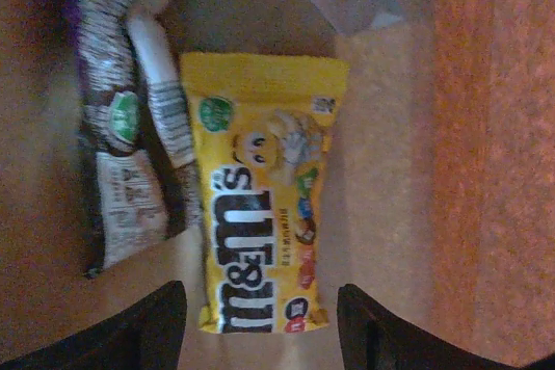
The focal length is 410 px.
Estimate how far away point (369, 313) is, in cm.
10.7
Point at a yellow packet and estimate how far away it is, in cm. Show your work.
Position in the image: (261, 192)
Endpoints: (264, 55), (264, 333)
Size in the image = 333 - 55 = 278 px
Real size ≈ 12.1 cm
Distance = focal length * real size / size in the image = 410 * 12.1 / 278 = 17.8 cm
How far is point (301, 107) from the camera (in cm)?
16.5
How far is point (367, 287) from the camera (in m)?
0.202
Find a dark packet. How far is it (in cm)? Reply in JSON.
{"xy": [123, 182], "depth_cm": 13.4}
